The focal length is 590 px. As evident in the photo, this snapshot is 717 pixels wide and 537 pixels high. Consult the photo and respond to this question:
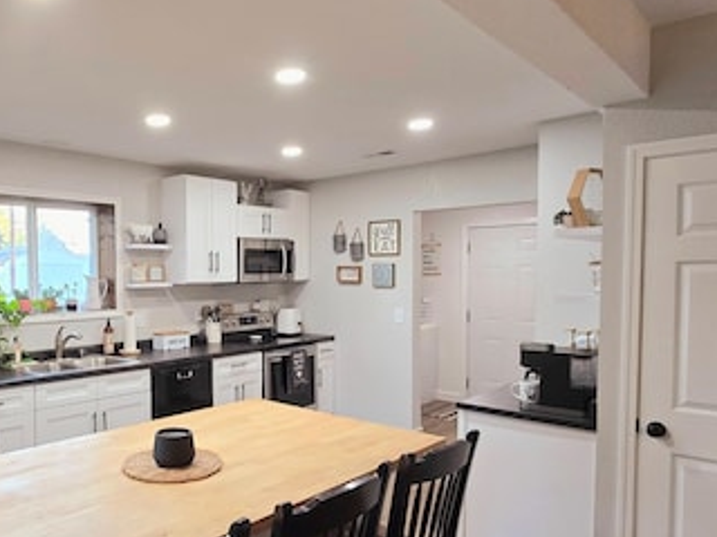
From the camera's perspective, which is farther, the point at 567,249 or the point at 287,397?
the point at 287,397

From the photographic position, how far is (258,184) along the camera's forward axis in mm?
5638

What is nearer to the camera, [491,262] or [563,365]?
[563,365]

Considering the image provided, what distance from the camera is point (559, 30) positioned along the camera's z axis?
195 cm

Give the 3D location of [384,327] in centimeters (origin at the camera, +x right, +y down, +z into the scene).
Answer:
(16, 54, 553)

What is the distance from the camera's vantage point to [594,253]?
3.95 meters

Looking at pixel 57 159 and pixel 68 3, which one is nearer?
pixel 68 3

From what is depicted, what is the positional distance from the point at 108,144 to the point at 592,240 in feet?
10.3

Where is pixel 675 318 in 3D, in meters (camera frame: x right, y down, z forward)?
(1.17, 0.20, 2.63)

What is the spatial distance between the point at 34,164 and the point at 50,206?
1.15 ft

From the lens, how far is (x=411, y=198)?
211 inches

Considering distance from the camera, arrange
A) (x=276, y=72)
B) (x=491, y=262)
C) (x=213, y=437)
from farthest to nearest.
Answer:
(x=491, y=262)
(x=276, y=72)
(x=213, y=437)

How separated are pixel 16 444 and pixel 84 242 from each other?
69.2 inches

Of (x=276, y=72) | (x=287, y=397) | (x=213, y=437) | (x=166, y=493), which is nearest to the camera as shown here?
(x=166, y=493)

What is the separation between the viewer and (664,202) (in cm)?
265

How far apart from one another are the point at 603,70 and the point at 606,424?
4.64ft

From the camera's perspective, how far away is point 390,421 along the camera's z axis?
17.9 ft

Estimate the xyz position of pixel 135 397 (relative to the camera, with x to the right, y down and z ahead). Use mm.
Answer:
(-1542, 886, 3800)

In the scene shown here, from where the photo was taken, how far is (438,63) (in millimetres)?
2781

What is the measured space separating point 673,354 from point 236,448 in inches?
68.7

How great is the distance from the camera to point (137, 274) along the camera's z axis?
4.59m

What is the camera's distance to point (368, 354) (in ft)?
18.4

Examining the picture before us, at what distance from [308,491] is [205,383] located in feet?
9.33
